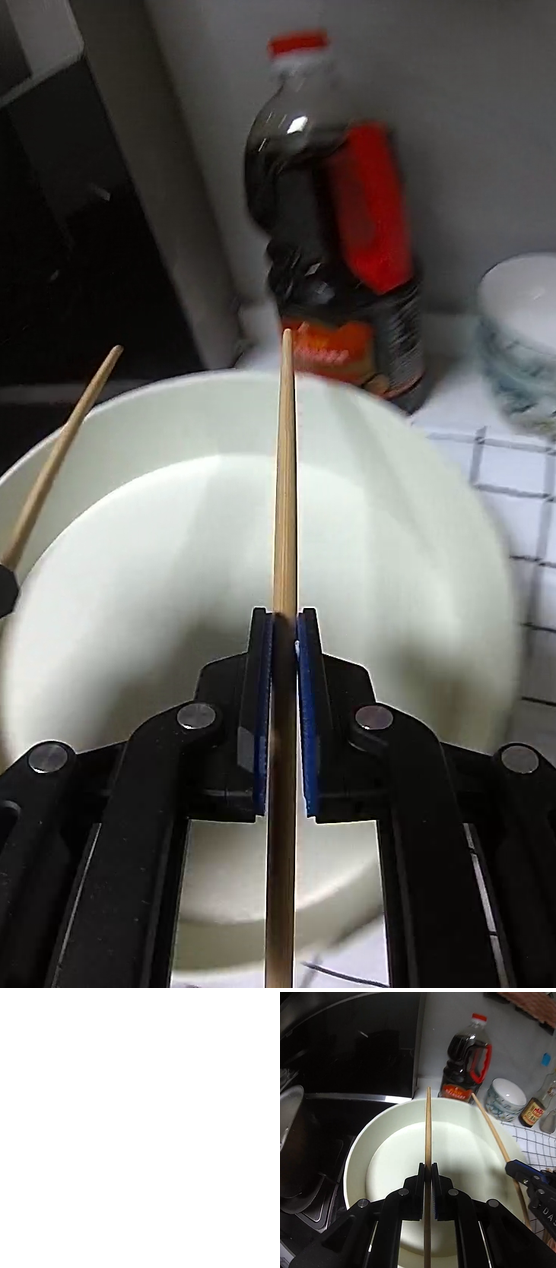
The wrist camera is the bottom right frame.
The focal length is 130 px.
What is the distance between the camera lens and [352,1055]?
0.865ft

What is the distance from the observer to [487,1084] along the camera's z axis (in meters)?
0.356

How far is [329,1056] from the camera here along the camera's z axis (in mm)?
262

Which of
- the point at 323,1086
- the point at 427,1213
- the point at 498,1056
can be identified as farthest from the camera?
the point at 323,1086

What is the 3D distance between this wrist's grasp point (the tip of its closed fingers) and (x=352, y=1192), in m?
0.109

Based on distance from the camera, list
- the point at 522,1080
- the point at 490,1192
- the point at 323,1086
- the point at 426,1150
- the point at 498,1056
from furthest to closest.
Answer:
1. the point at 323,1086
2. the point at 522,1080
3. the point at 498,1056
4. the point at 490,1192
5. the point at 426,1150

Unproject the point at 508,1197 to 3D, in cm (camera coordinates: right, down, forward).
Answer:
(16.6, 12.5, 17.4)

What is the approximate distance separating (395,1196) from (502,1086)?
37.5 centimetres

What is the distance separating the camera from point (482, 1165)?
0.224 metres

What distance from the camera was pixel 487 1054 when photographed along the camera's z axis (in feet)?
0.673

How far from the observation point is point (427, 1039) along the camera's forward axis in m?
0.288

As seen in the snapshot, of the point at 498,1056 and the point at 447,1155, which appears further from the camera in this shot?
the point at 498,1056

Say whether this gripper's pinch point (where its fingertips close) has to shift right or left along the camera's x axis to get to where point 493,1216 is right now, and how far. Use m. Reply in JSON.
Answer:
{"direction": "right", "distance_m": 0.029}

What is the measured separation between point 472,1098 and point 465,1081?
5.0 cm

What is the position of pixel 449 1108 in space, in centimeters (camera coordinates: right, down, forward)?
(6.3, -4.4, 25.7)

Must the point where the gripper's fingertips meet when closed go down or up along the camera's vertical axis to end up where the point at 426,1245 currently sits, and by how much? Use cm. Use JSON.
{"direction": "down", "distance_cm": 7.0}

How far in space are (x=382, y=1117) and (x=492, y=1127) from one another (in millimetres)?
174

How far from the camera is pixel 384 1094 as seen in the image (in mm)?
352

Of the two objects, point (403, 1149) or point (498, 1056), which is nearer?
point (403, 1149)

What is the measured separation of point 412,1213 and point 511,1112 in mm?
335

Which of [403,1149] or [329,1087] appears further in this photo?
[329,1087]

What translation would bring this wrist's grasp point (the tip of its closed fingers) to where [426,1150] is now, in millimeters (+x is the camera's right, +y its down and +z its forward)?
(0, -17, 11)

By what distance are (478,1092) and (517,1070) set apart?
6.10 inches

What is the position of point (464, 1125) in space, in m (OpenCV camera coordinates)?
(0.101, -0.010, 0.272)

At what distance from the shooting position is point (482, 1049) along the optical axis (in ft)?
0.668

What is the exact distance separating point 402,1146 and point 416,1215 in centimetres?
17.8

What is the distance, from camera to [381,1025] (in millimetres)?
203
